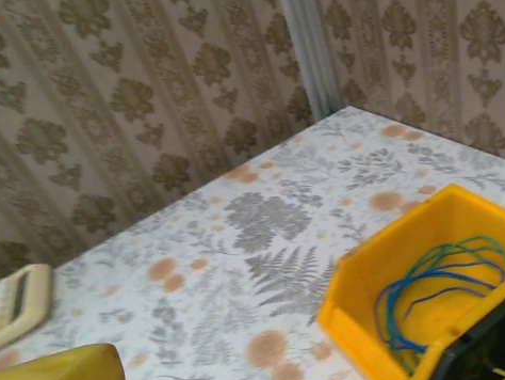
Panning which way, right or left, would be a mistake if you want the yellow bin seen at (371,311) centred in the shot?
Left.
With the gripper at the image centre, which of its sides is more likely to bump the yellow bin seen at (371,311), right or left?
Right.
